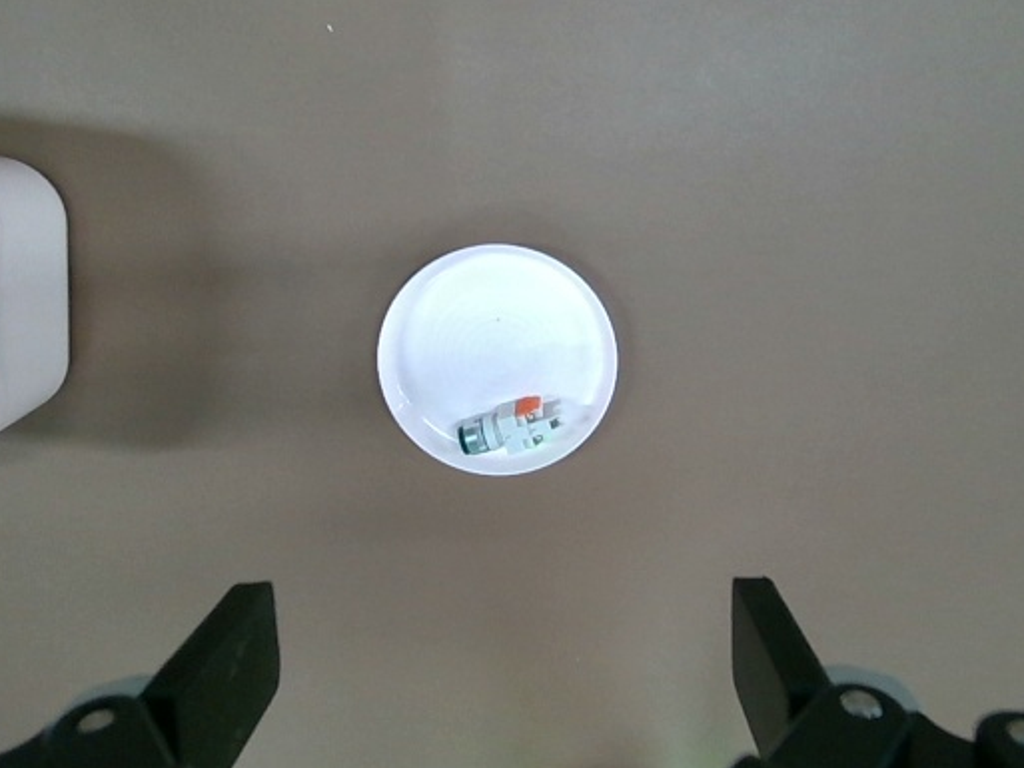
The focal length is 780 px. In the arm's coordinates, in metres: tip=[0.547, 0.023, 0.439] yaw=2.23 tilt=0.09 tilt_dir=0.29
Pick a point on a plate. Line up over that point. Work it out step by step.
Plate: at (496, 326)
Where the gripper would land: (553, 275)
Offset right in the picture ≈ -0.045 m
Offset up in the picture ≈ -0.041 m
Picture right, in the arm's axes = (cos(yaw), sin(yaw)) = (cos(2.23), sin(2.23)) = (-0.612, 0.790)
Picture up, in the arm's axes = (-sin(yaw), cos(yaw)) = (-0.790, -0.612)
Move = offset right × picture right + offset up × picture up = -0.045 × (-0.612, 0.790) + (-0.041) × (-0.790, -0.612) = (0.060, -0.010) m
Goal = tip + move = (0.547, 0.023) + (0.060, -0.010) = (0.607, 0.013) m
Length of the move = √(0.060² + (-0.010)²) = 0.061 m
Lined up to begin with (within 0.02 m)? 0.061 ≥ 0.02, so no
